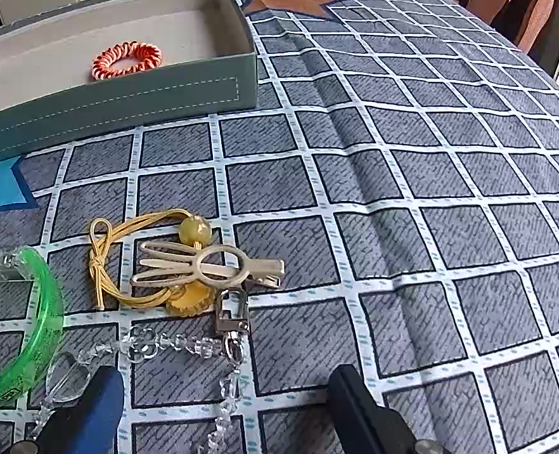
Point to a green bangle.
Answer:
(0, 330)

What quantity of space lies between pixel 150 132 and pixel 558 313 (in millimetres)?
232

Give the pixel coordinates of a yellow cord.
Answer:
(120, 253)

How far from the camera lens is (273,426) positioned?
113mm

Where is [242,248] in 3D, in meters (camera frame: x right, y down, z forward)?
(-0.015, 0.009, 0.158)

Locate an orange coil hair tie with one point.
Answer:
[125,60]

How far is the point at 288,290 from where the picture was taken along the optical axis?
14.8cm

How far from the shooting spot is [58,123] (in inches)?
7.71

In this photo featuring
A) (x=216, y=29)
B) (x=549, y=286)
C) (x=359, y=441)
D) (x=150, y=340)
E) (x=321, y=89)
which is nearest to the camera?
(x=359, y=441)

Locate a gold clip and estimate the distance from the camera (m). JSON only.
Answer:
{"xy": [209, 269], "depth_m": 0.143}

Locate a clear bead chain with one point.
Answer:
[221,430]

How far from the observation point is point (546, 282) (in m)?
0.15

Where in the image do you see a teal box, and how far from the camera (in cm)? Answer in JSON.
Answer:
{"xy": [81, 120], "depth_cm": 19.9}

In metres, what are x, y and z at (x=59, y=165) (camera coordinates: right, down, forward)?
(-0.123, -0.038, 0.195)

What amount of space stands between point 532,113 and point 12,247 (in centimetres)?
35.1

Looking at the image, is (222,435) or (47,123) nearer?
(222,435)

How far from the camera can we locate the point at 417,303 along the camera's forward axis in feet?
0.47

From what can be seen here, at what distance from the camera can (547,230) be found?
17.4 centimetres

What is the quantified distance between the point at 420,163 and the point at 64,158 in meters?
0.20

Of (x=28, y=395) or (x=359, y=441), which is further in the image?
(x=28, y=395)

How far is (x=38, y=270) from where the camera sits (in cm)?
13.4

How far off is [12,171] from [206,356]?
0.17 m

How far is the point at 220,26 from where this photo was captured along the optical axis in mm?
307
